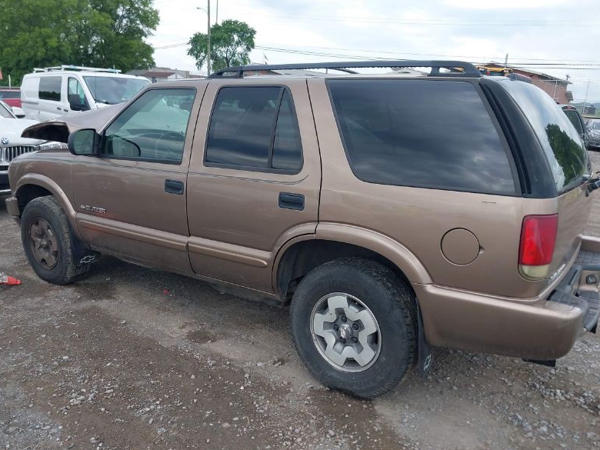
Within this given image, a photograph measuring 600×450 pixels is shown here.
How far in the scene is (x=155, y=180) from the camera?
3.77m

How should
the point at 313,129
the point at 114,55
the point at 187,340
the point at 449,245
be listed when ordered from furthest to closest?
the point at 114,55 → the point at 187,340 → the point at 313,129 → the point at 449,245

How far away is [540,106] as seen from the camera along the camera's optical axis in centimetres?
297

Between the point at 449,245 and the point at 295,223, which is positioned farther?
the point at 295,223

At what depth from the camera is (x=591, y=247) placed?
11.6 feet

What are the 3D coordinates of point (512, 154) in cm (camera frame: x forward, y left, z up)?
(251, -103, 34)

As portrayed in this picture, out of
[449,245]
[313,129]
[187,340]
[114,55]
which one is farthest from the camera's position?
[114,55]

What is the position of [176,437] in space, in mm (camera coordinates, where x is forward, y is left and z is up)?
(2777, 654, -1125)

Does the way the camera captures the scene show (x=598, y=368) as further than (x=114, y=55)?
No

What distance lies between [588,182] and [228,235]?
2.28m

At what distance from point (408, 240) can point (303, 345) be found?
100cm

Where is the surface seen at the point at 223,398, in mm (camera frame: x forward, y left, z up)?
(3109, 454, -1032)

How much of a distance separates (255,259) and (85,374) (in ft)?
4.28

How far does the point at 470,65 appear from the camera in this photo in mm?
2831

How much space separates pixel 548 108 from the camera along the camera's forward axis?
3.11 meters

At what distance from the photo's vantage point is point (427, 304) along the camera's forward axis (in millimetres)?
2728

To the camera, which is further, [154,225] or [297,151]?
[154,225]

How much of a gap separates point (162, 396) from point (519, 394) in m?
2.17

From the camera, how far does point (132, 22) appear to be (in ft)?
157

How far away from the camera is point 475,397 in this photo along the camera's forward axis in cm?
318

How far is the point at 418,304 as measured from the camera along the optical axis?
9.15 ft

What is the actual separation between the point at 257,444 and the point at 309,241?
1.18m

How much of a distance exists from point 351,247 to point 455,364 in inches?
47.0
